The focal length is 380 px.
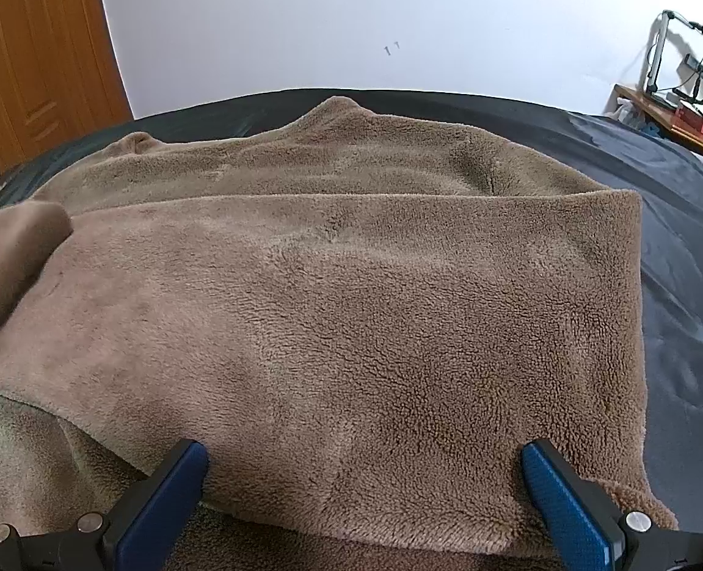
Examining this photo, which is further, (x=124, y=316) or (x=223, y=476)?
(x=124, y=316)

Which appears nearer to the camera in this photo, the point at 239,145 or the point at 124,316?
the point at 124,316

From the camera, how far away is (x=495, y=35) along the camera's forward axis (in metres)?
1.196

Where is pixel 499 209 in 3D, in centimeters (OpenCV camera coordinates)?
(6.7, -3.6, 16.1)

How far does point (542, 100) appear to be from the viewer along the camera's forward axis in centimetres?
136.0

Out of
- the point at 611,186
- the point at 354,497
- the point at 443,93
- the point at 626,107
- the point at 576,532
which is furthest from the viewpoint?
the point at 626,107

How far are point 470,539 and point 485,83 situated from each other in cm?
165.6

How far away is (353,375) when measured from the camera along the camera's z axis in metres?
0.113

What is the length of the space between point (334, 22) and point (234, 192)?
1.401 metres

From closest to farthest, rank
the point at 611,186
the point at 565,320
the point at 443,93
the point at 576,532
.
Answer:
the point at 576,532 → the point at 565,320 → the point at 611,186 → the point at 443,93

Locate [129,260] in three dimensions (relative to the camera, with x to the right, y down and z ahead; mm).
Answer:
(-106, -15, 158)

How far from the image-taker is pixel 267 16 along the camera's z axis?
3.914ft

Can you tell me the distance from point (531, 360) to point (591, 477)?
0.043 m

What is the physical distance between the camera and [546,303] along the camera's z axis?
12.3cm

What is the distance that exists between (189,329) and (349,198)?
0.093 m

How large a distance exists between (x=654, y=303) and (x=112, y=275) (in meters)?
0.277

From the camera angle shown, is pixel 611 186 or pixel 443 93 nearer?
pixel 611 186

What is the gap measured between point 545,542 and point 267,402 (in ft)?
0.301

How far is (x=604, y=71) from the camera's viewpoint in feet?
3.889

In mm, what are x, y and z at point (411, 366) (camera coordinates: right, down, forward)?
(18, 25, 112)

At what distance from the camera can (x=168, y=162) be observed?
0.257 m

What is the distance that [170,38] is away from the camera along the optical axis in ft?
3.991

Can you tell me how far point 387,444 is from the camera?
0.098m
